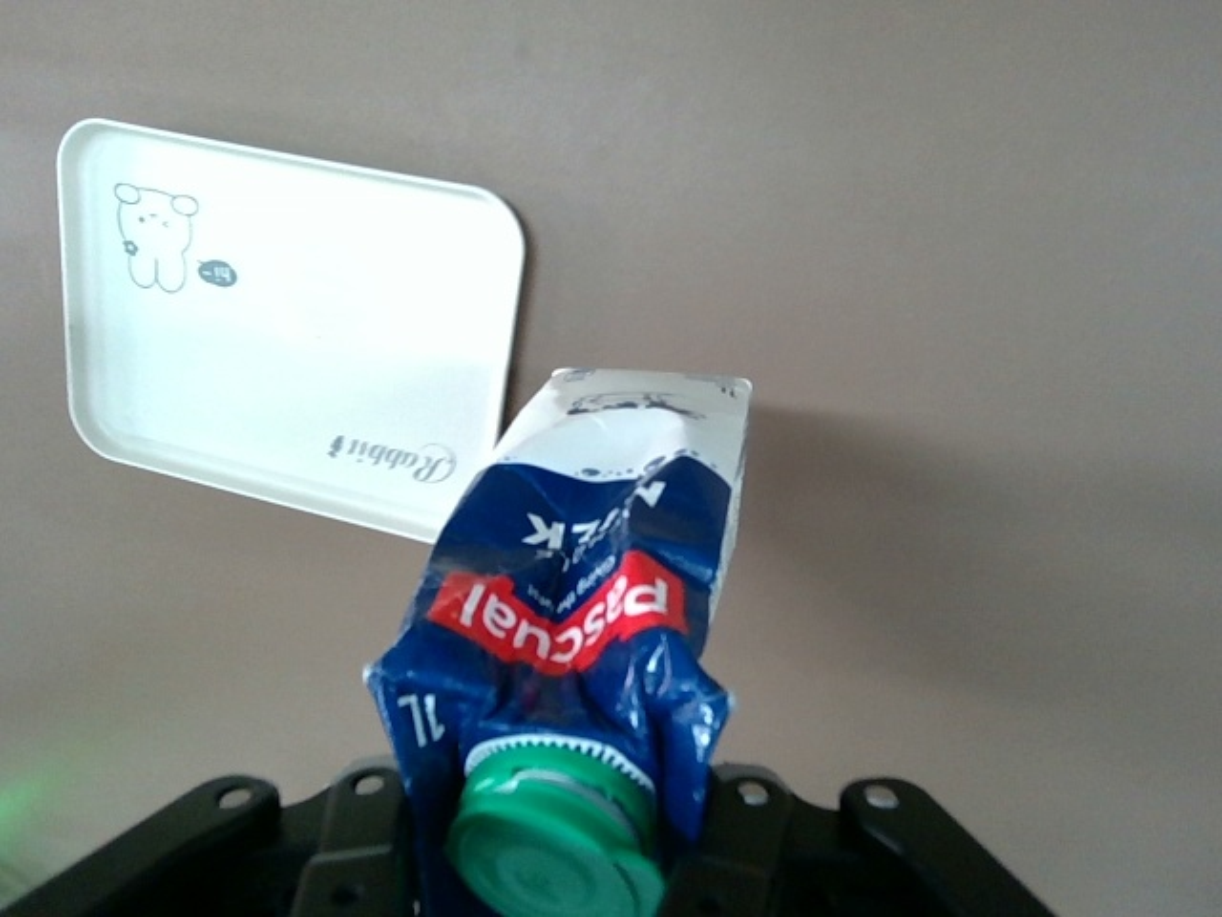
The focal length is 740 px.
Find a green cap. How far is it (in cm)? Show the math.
Pixel: (548, 839)
Endpoints: (449, 831), (652, 831)
Span in the image = 652 - 449 = 203 px
Actual span ~ 3.0 cm
Distance = focal length * actual span / span in the image = 740 * 3.0 / 203 = 10.9 cm
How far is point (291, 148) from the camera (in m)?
0.44
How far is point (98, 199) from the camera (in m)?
0.47
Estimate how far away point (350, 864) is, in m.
0.09
